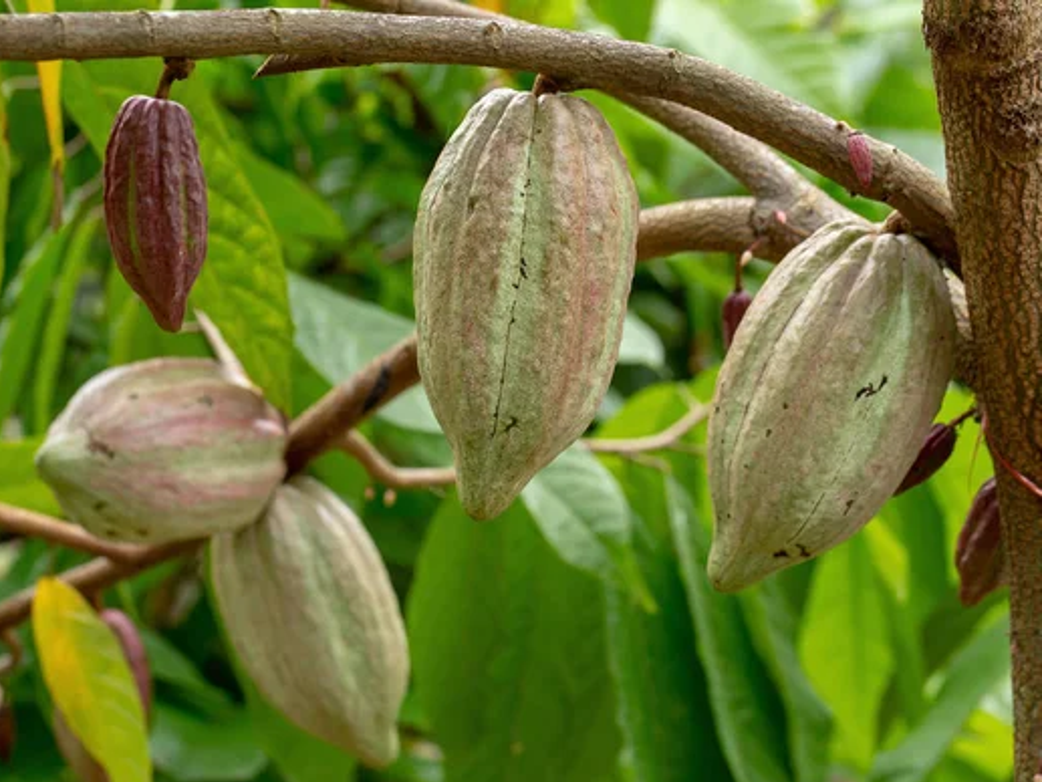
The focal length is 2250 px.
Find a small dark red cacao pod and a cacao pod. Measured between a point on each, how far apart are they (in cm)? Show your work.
Small dark red cacao pod: at (156, 204), depth ≈ 96.2 cm
Cacao pod: at (523, 287), depth ≈ 94.1 cm
Offset across the image ≈ 16.0 cm
Depth offset = 96.2 − 94.1 = 2.1 cm
Distance = √(offset across the image² + depth offset²) = √(16.0² + 2.1²) = 16.1 cm
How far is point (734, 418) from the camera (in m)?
0.990
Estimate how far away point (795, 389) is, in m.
0.979
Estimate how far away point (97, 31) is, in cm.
86.5
